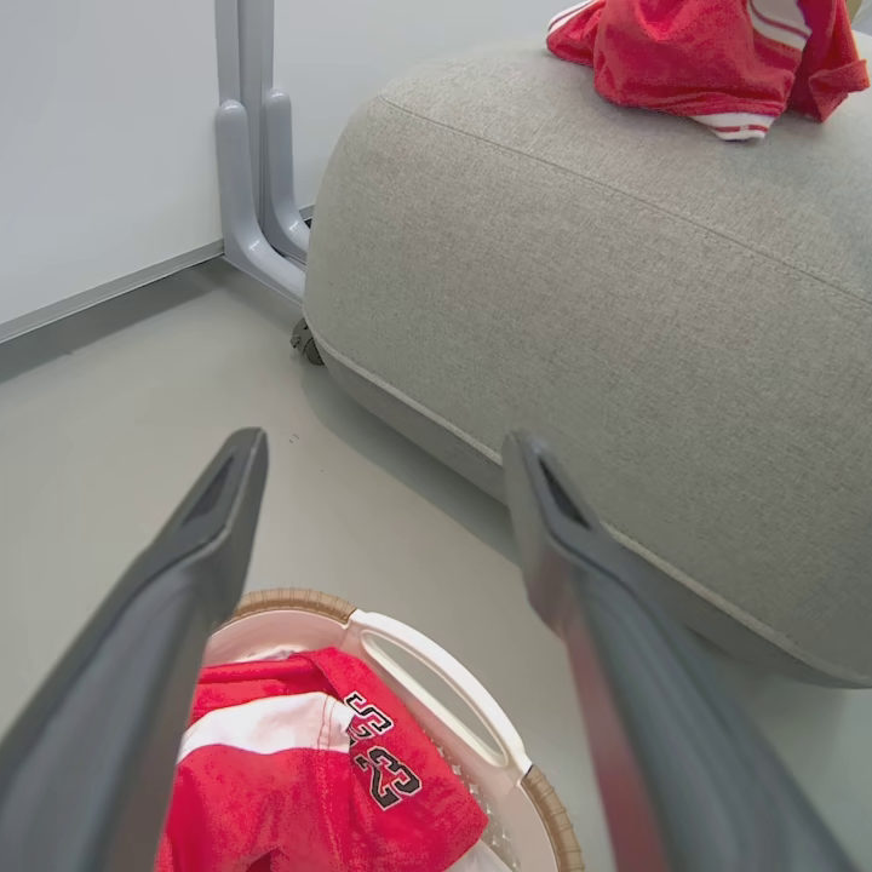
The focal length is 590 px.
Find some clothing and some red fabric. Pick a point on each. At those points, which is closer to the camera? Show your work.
Clothing: pixel (720, 62), depth ≈ 33.3 cm
Red fabric: pixel (277, 813), depth ≈ 28.3 cm
Comparison: 28.3 < 33.3
Closer to the camera: red fabric
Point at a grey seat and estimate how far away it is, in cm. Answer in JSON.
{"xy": [799, 325], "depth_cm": 32.4}
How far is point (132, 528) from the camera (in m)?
0.555
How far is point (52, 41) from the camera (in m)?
0.504
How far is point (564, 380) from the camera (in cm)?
41.5
